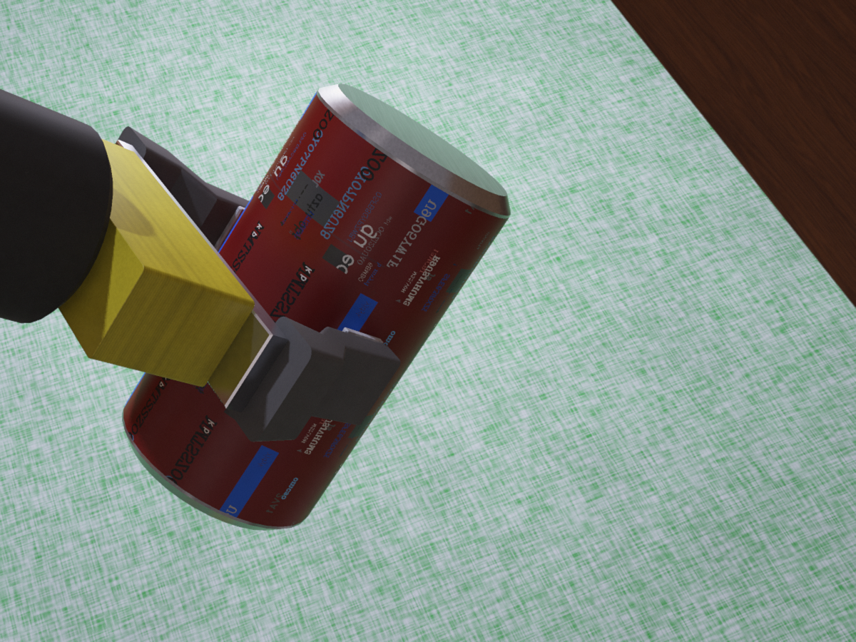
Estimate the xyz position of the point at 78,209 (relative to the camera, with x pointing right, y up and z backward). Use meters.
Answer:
(-0.080, 0.026, -0.288)

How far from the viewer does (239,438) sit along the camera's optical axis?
0.352m

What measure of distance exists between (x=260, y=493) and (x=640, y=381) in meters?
0.442

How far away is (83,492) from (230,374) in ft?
1.456

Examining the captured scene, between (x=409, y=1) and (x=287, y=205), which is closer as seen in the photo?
(x=287, y=205)

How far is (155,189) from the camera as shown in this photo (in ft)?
1.116

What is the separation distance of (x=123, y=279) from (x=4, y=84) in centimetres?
69.5

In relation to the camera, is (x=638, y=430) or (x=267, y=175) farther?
(x=638, y=430)

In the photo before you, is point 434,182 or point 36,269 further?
point 434,182

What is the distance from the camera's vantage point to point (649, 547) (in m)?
0.697

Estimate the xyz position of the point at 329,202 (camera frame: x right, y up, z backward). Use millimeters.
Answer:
(-26, 32, -336)

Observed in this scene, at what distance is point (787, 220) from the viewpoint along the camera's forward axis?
210.5cm

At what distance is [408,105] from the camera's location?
90.7 cm

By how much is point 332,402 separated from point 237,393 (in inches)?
1.41

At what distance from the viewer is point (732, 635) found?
2.184ft

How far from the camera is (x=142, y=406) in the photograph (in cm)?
36.6

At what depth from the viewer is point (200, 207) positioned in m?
0.379
